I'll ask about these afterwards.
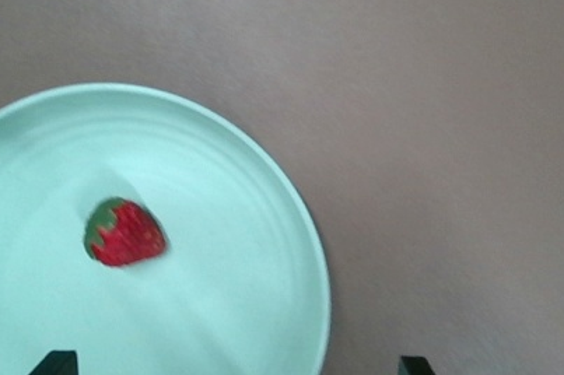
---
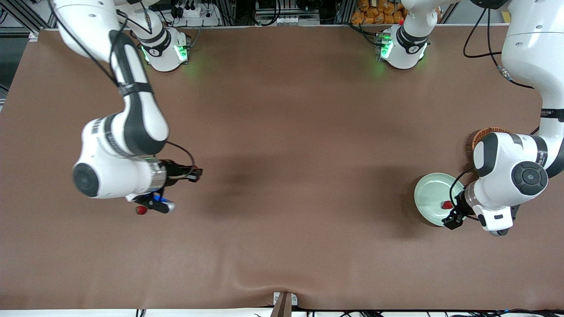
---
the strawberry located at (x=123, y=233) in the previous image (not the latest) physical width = 3.3 cm
